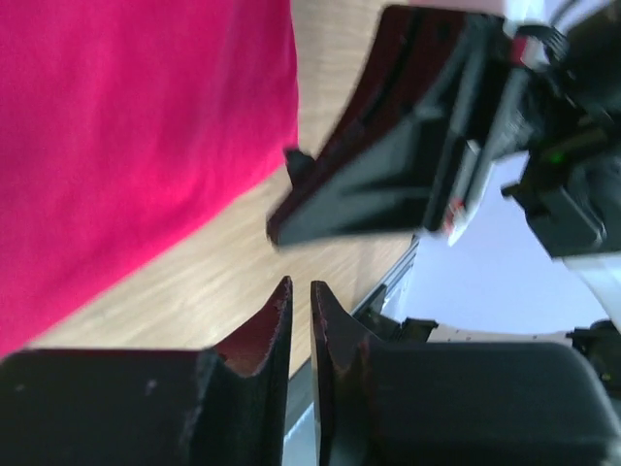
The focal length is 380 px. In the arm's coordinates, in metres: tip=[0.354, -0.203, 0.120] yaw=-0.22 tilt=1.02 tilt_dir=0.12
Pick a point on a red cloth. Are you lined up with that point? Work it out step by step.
Red cloth: pixel (147, 111)
Going straight down, the gripper lands at: (138, 211)
Offset right in the image ≈ 0.016 m
Offset up in the image ≈ 0.047 m
Image right, in the arm's axes = (cos(yaw), sin(yaw)) = (cos(-0.22), sin(-0.22)) = (0.976, -0.218)
Image up, in the arm's axes = (-sin(yaw), cos(yaw)) = (0.218, 0.976)
Move = offset right × image right + offset up × image up = 0.016 × (0.976, -0.218) + 0.047 × (0.218, 0.976) = (0.026, 0.042) m
New position = tip + move = (0.354, -0.203) + (0.026, 0.042) = (0.380, -0.161) m
Distance to move = √(0.026² + 0.042²) = 0.049 m
Lined up (within 0.02 m)? 0.049 ≥ 0.02, so no
